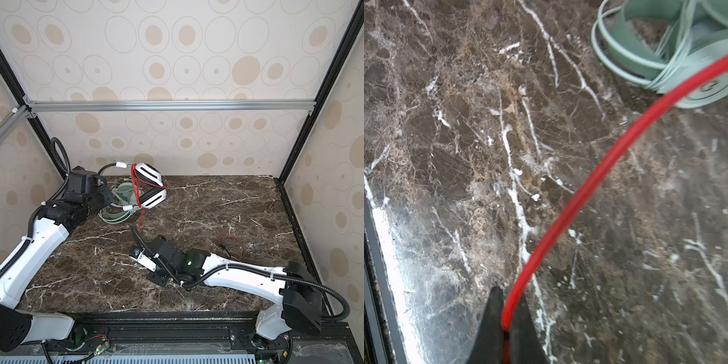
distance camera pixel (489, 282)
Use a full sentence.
Measured from the camera, pixel (489, 282) is 8.9in away.

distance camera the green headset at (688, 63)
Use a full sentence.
Measured from the camera, the green headset at (688, 63) is 12.4in away.

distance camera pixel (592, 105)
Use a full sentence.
Measured from the camera, pixel (592, 105) is 13.2in away.

